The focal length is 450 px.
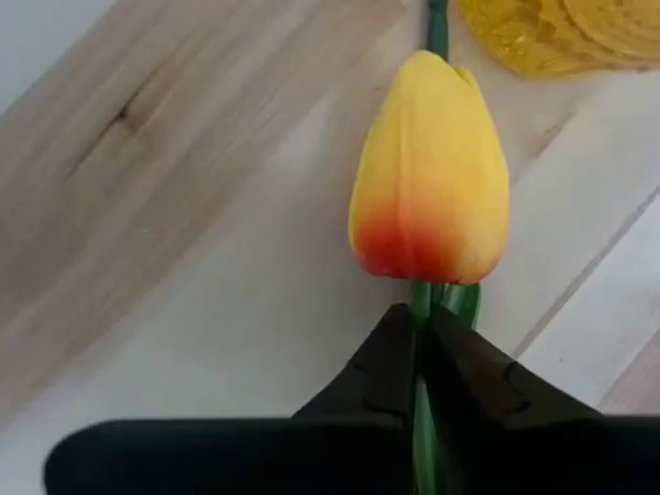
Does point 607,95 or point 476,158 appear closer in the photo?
point 476,158

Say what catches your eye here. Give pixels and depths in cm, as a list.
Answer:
- yellow-orange tulip (431, 173): 8.7 cm

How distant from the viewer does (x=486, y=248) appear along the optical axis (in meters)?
0.09

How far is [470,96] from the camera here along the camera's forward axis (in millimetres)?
93

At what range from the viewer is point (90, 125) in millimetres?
95

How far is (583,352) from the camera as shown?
0.14m

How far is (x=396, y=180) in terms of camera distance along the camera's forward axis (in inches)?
3.46

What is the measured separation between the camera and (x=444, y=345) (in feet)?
0.26

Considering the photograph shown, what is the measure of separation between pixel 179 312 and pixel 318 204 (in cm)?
4.1

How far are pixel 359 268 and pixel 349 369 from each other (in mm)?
47

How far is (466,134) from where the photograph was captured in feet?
0.29

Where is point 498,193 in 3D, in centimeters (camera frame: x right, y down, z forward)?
(3.6, -1.2, 9.3)

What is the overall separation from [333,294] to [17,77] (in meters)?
0.08

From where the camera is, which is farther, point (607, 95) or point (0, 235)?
point (607, 95)

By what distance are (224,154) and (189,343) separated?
4.5 cm

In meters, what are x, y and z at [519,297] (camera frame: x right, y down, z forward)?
(0.057, 0.015, 0.130)

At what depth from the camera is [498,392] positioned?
0.06 metres
